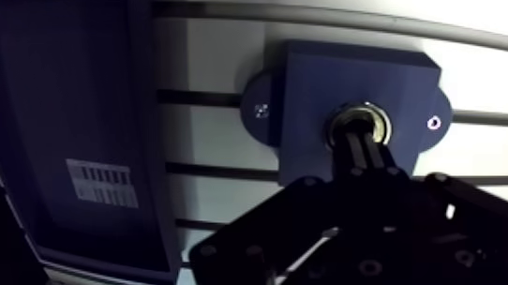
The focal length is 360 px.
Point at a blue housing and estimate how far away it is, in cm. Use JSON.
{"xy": [311, 92], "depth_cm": 17.1}
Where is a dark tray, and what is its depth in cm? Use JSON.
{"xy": [78, 101], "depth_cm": 18.7}
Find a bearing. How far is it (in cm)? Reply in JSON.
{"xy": [367, 112], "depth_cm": 17.2}
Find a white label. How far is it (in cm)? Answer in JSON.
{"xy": [103, 185], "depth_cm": 21.6}
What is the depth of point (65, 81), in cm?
18.1
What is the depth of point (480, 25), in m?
0.176
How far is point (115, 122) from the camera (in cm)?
19.4
